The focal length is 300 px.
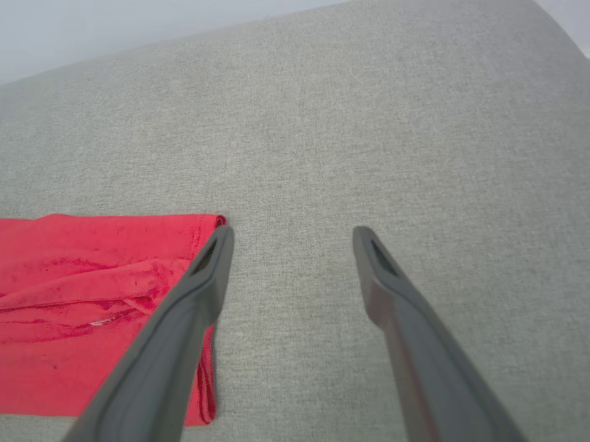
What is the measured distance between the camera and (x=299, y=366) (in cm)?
18.1

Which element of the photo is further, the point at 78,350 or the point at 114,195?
the point at 114,195

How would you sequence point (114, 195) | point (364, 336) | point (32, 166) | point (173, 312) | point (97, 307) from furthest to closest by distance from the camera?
point (32, 166) > point (114, 195) > point (97, 307) > point (364, 336) > point (173, 312)

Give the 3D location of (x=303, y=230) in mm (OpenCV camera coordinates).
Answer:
(6, 7, 212)

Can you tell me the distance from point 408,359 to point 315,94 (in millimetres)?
251

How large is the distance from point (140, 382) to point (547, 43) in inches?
15.76

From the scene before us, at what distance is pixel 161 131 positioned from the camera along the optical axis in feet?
0.92

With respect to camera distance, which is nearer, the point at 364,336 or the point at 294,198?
the point at 364,336

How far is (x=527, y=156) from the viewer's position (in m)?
0.22

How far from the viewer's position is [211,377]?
0.603ft

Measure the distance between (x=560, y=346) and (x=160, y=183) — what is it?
11.51 inches

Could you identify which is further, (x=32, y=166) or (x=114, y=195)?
(x=32, y=166)

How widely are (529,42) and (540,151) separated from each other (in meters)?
0.14

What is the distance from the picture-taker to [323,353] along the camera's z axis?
0.18 meters

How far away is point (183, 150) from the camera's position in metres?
0.26

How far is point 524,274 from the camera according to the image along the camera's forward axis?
18.2 cm

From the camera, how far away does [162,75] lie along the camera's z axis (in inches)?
13.03

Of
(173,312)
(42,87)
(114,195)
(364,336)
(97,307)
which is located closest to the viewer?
(173,312)

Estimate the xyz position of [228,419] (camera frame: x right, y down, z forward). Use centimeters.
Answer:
(-4.0, 11.9, 17.8)

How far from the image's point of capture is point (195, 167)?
0.25 meters

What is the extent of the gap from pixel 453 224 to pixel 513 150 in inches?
3.17

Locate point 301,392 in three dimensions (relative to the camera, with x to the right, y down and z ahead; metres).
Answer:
(0.004, 0.101, 0.176)

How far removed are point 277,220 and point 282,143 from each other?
7.1cm
